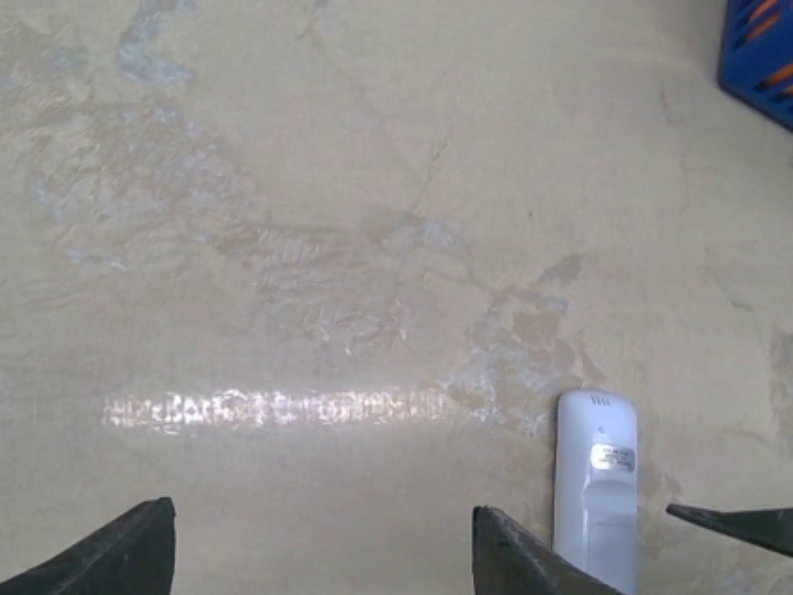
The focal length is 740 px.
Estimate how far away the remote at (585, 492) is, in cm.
37.9
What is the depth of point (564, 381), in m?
0.386
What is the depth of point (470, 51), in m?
0.394
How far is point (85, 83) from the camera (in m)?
0.314
